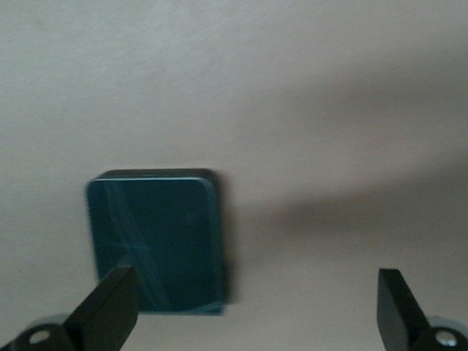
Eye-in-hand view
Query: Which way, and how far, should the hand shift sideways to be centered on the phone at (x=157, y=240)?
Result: 6.1 centimeters to the left.
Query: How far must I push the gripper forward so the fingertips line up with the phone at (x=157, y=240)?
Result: About 6.6 centimeters.
